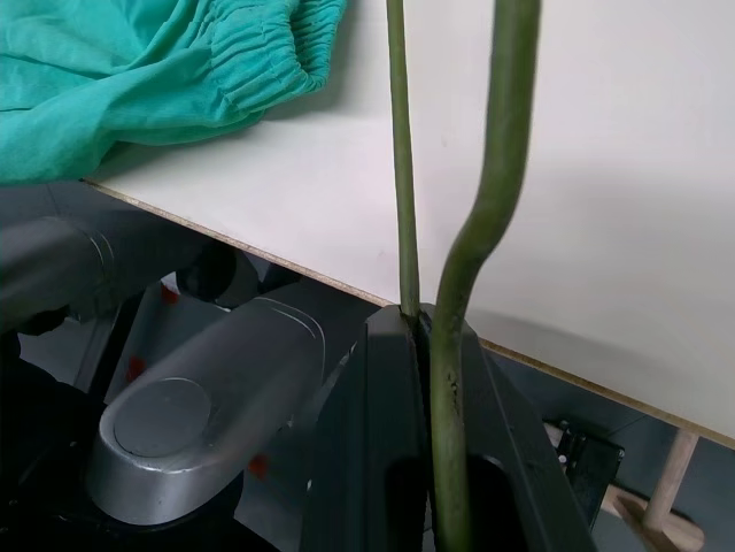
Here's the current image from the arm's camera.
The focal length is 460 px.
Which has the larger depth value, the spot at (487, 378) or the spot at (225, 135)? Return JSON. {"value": "spot at (225, 135)"}
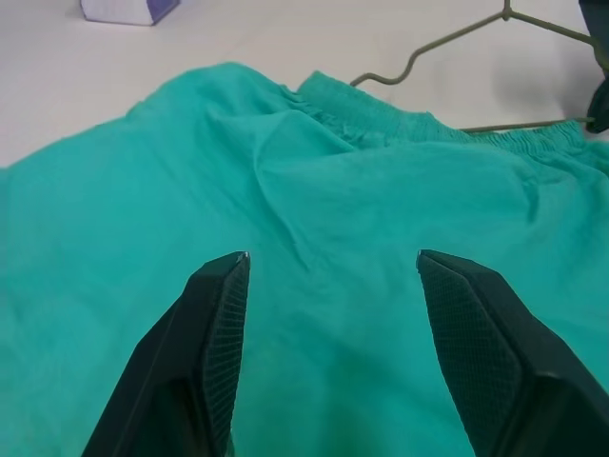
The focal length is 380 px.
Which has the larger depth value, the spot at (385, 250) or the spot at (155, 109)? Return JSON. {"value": "spot at (155, 109)"}
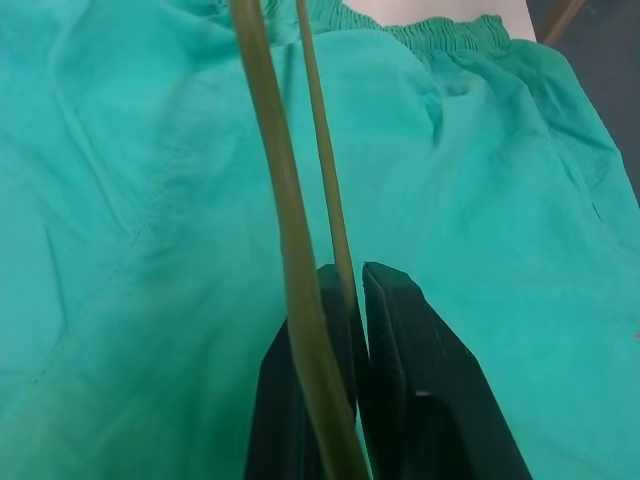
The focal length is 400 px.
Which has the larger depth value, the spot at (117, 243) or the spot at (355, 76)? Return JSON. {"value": "spot at (355, 76)"}
